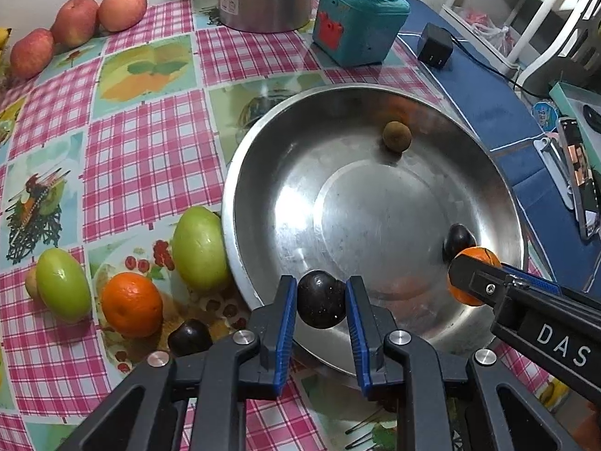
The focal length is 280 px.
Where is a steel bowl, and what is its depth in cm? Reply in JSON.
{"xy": [484, 159], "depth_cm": 22.3}
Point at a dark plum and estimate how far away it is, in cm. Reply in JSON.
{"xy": [458, 239], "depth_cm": 19.1}
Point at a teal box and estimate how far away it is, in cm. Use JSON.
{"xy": [359, 27], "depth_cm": 23.3}
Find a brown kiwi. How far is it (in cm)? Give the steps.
Pixel: (397, 135)
Edge pixels: (382, 131), (410, 144)
Size in pixels = √((410 − 382)² + (144 − 131)²) = 31 px
Real size ≈ 2.6 cm
Distance = focal length × real size / size in pixels = 280 × 2.6 / 31 = 23.5 cm
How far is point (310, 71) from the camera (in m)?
0.269
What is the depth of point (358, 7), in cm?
21.2
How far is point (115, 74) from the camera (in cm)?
22.6
